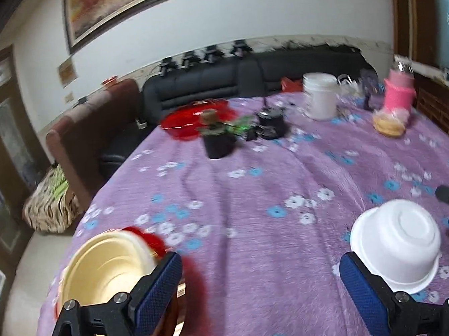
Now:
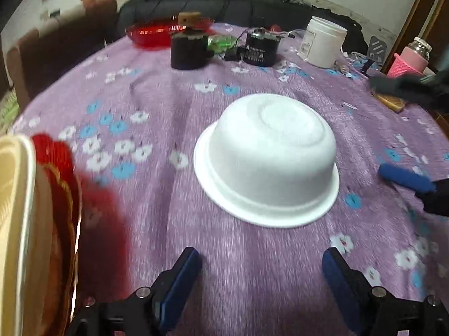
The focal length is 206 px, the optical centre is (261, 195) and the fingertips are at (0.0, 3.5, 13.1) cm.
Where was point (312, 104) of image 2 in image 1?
[318, 166]
